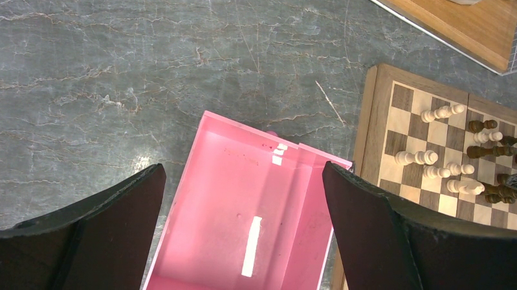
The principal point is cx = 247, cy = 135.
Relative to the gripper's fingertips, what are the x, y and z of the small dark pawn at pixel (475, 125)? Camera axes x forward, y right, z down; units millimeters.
(222, 309, -32)
